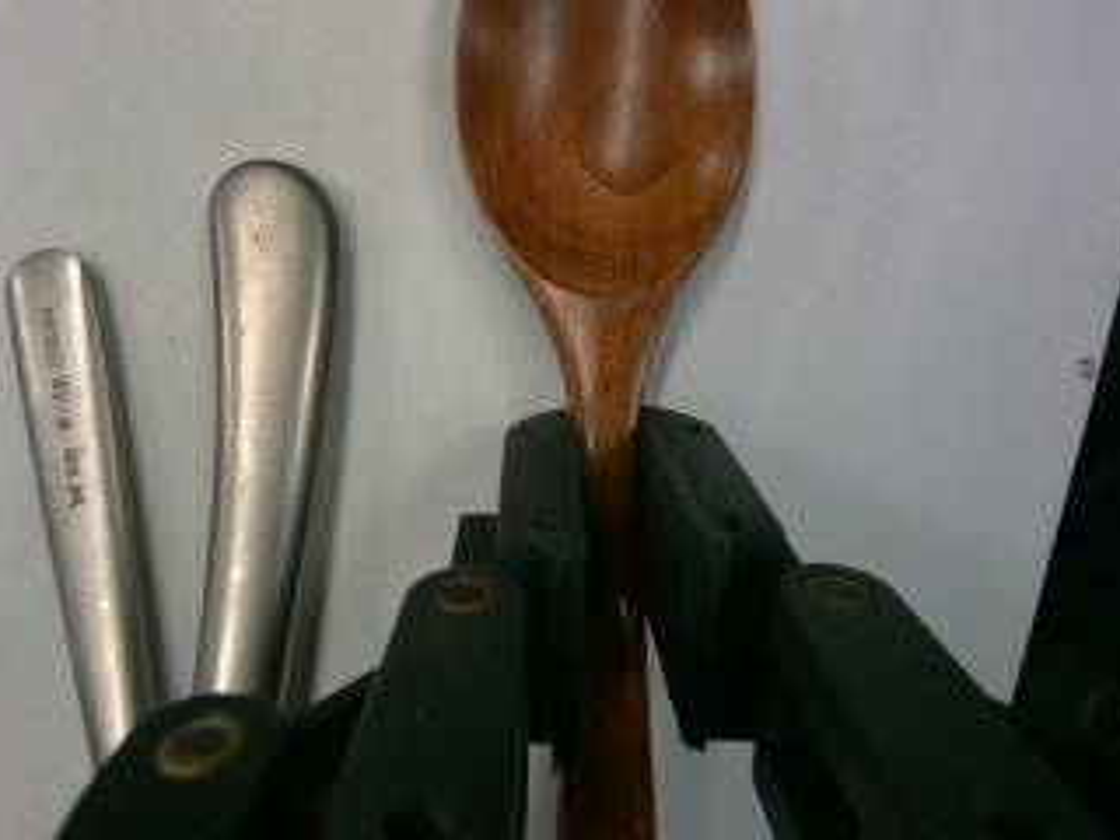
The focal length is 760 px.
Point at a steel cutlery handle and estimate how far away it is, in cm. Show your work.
Pixel: (64, 376)
Opposite edges: (43, 513), (129, 498)
Size in the image = sqrt((129 - 43)^2 + (513 - 498)^2) = 87 px
True size: about 1.3 cm
Distance from the camera = focal length * true size / size in the image = 760 * 1.3 / 87 = 11.4 cm
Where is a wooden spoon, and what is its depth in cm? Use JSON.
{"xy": [600, 82], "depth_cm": 9.3}
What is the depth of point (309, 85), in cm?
11.6
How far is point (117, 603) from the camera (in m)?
0.108
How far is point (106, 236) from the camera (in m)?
0.114
